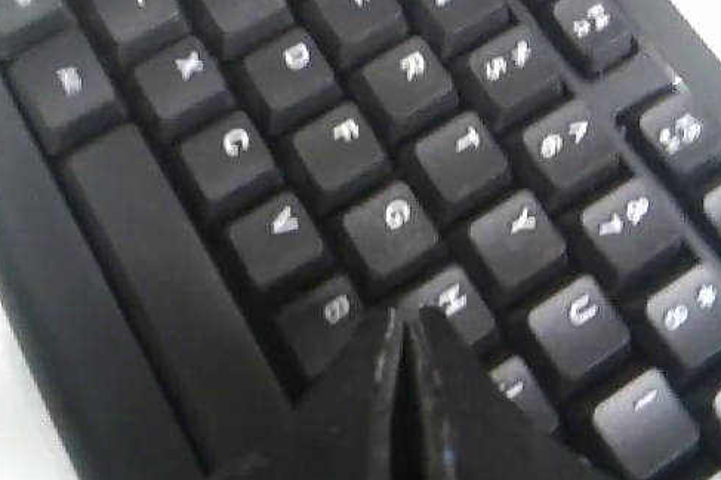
1. For the next grasp on the keyboard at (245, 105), shift left or shift right? Format: JSON
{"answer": "left"}
2. Is it an upward or downward move in the gripper's image to point at the keyboard? Format: JSON
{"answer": "up"}
3. how far forward along the gripper's axis is the keyboard relative to the finger tips
Answer in mm. Roughly is fine. Format: JSON
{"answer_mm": 40}
